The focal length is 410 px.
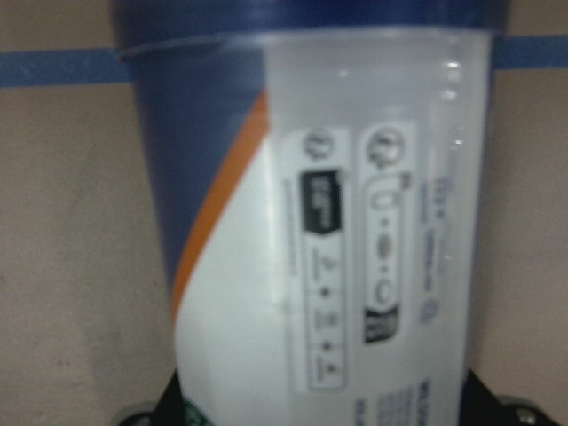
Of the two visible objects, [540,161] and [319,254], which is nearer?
[319,254]

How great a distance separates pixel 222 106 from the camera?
0.261ft

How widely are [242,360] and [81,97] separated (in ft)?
0.306

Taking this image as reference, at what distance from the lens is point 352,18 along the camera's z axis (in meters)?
0.078

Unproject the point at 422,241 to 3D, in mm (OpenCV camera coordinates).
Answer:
(29, 6, 88)

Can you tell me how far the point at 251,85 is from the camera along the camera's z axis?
7.6 centimetres

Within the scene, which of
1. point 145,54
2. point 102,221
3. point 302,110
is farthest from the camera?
point 102,221

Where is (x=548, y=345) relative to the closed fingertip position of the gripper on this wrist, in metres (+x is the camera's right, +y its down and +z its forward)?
(0.094, -0.005, 0.005)

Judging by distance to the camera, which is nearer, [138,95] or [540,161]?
[138,95]

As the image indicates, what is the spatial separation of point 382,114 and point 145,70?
0.209 ft

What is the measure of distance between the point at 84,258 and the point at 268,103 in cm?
9.9

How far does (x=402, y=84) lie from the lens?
0.260ft

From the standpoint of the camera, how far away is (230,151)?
8.0cm

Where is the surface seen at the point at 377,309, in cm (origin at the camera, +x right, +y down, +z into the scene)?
(1.9, 2.0, 8.6)

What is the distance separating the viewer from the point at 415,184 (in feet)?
0.275

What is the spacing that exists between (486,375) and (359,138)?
13.9 centimetres

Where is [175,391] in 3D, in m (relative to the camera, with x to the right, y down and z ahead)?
(-0.031, 0.051, 0.118)

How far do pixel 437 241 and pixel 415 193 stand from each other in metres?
0.017

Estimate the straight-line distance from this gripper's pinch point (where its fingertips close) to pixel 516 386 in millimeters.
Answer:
86

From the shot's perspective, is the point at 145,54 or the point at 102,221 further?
the point at 102,221

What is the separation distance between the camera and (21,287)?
0.143 m

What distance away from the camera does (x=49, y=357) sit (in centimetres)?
15.2

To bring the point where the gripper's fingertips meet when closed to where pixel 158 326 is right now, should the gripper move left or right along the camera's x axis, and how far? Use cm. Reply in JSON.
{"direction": "left", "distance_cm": 5.9}

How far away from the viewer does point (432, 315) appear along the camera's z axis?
9.7 centimetres

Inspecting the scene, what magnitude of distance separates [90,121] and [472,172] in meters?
0.112

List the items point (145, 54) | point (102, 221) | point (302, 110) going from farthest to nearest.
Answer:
point (102, 221) → point (145, 54) → point (302, 110)
